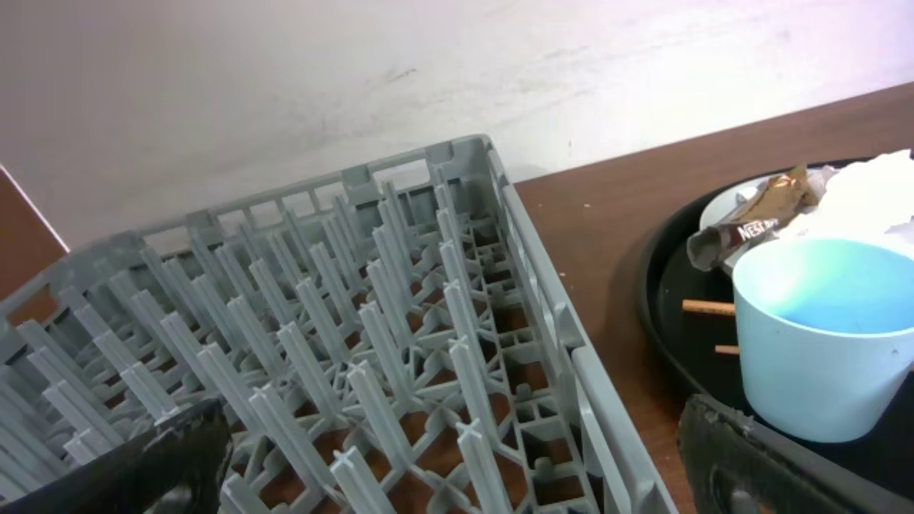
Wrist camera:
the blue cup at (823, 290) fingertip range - 24.0 cm
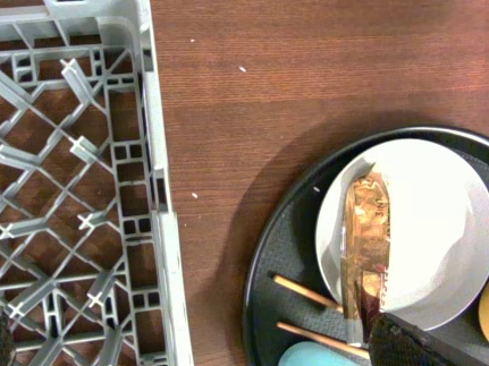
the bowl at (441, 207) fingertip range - 37.4 cm
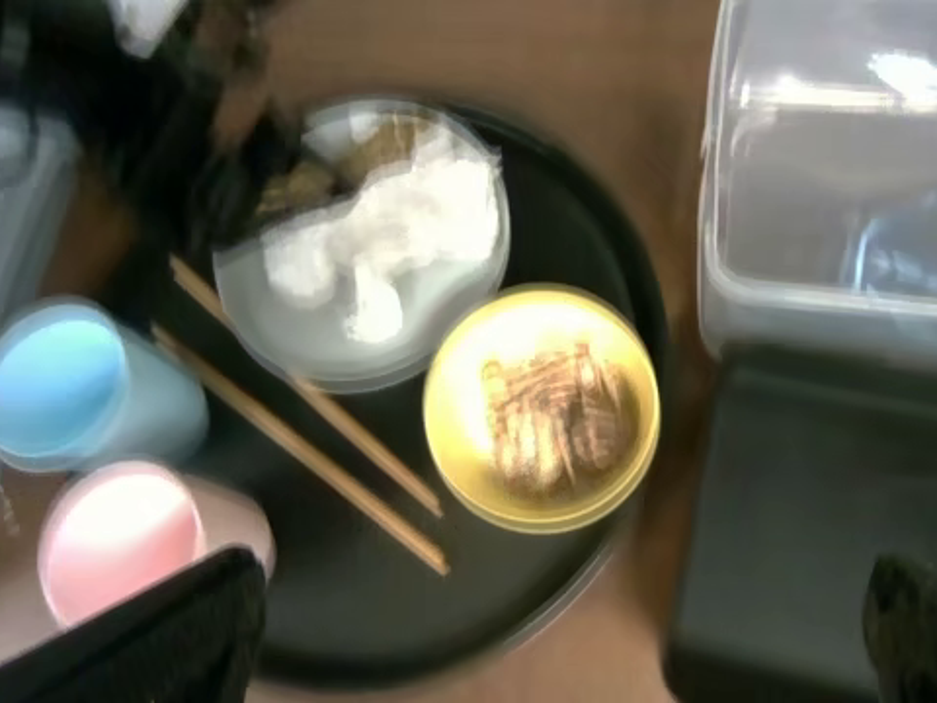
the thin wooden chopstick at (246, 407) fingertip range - 34.6 cm
